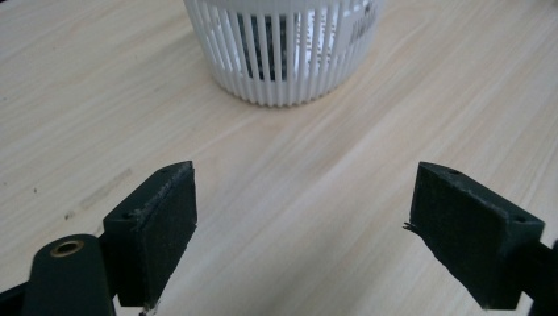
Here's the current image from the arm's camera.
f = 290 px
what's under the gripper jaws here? a light wood-grain surface
Work out how far pixel column 532, row 34 is from the camera's viewpoint. Give it in cm. ~26.5 cm
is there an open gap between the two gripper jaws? Yes, the jaws are apart with nothing held between them.
In the actual world, the white slatted basket seen at column 283, row 49 is how far from pixel column 267, row 99, in cm? ~4.8 cm
What depth does the camera see the white slatted basket seen at column 283, row 49 at, in cm? ~17.6 cm
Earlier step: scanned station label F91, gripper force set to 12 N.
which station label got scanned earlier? The scanned station label was F91.
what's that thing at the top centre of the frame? It's a white slatted basket, cut off by the top edge.
Depth of pixel column 171, row 140 from the viewer, in cm? ~21.7 cm
